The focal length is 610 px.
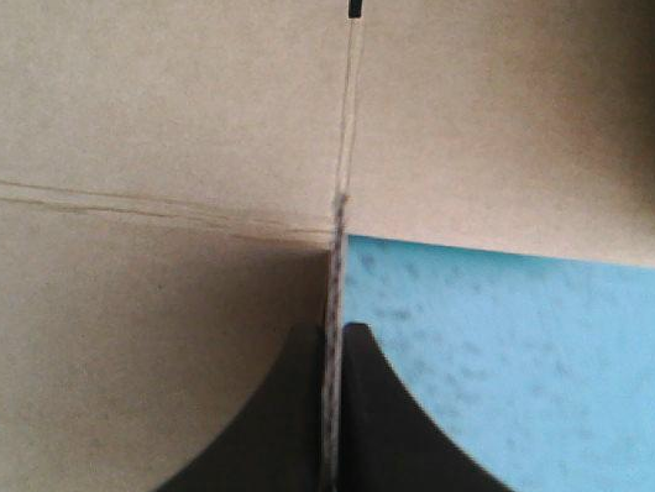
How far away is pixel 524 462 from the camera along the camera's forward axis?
7.87 inches

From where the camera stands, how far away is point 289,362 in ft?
0.334

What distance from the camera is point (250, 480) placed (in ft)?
0.232

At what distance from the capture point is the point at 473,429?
0.196 meters

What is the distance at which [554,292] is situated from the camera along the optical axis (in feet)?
0.667

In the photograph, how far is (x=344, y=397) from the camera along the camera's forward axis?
0.097 meters

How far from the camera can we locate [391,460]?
0.076 metres

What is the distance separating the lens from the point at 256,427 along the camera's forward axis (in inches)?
3.27

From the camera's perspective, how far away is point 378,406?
89mm
